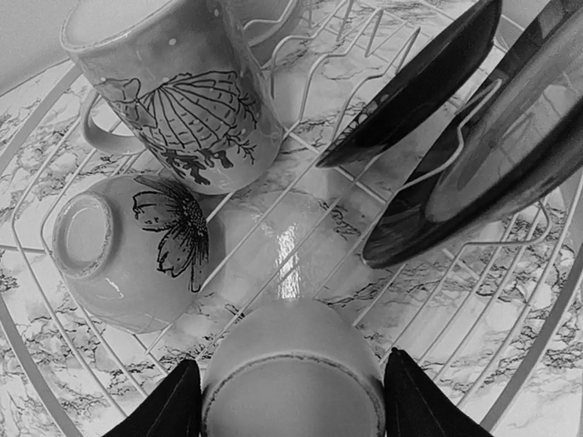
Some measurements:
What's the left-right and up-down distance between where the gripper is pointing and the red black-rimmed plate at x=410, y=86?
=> right: 4.7 cm; up: 8.5 cm
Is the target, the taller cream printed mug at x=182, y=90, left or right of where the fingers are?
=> left
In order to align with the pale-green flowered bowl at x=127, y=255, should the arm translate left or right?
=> left
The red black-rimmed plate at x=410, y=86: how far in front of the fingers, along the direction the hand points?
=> 5.5 cm
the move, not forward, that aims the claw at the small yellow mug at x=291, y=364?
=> right: 0.1 cm; up: 1.4 cm
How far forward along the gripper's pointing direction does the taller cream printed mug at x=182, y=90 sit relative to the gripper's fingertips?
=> 7.1 cm
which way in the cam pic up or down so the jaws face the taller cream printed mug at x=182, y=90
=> up
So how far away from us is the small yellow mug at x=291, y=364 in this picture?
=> 8.2 cm
